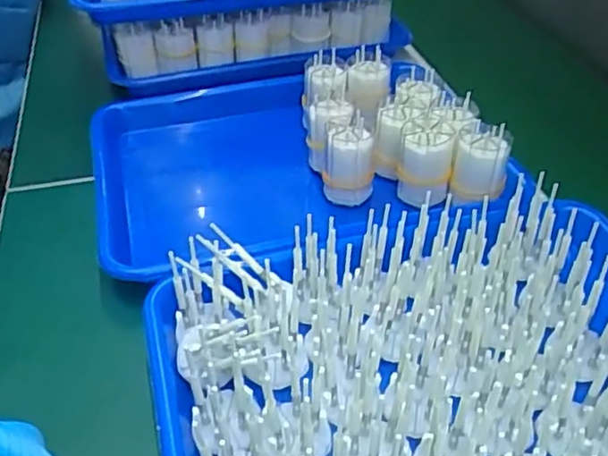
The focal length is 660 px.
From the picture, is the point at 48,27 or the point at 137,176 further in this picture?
the point at 48,27

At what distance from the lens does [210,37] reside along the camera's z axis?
2.269 feet

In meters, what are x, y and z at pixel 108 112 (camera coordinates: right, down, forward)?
(-0.183, -0.108, 0.613)

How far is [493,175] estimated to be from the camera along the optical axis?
1.648 ft

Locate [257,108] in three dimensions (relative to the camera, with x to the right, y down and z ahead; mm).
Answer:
(-45, -117, 643)

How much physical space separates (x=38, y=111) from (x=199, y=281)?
2.296ft

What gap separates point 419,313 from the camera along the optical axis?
406 mm

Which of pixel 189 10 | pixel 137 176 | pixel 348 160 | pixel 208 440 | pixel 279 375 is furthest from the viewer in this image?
pixel 189 10

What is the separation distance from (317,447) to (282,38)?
49.2 centimetres

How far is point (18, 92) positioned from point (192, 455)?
789 mm

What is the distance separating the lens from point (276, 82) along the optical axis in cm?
64.5

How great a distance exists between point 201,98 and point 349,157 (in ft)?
0.673

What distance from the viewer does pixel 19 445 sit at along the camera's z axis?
0.279 metres

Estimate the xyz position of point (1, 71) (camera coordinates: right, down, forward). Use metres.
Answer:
(-0.436, -0.226, 0.944)

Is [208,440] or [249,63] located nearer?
[208,440]

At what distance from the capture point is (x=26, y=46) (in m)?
0.952

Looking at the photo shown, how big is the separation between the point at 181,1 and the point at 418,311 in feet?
1.306

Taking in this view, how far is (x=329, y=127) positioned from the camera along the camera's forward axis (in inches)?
20.49

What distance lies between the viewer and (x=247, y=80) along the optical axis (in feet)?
2.185

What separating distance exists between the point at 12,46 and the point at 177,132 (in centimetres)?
45.1

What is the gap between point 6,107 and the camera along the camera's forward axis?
0.984 meters

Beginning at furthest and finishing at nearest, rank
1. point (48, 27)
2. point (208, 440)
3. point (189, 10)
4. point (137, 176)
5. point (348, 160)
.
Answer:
1. point (48, 27)
2. point (189, 10)
3. point (137, 176)
4. point (348, 160)
5. point (208, 440)

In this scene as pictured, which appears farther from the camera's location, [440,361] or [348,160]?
[348,160]
